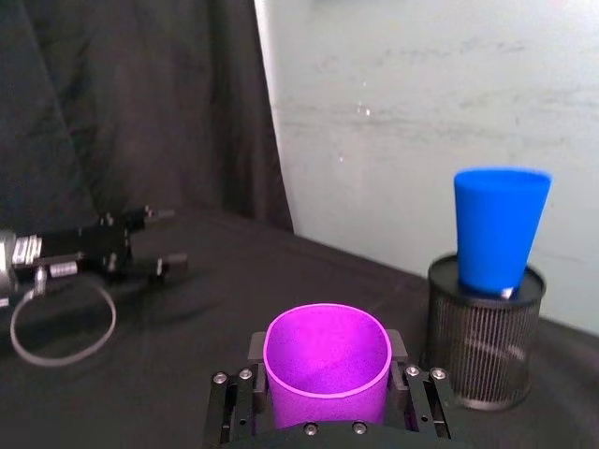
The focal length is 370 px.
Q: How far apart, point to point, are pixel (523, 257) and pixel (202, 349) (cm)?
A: 30.5 cm
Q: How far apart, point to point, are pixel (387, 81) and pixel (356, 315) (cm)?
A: 68.7 cm
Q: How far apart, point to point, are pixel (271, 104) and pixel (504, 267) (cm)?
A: 88.4 cm
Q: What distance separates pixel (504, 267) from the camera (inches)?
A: 10.3 in
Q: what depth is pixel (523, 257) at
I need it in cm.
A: 25.9 cm
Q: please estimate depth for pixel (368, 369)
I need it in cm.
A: 16.2 cm
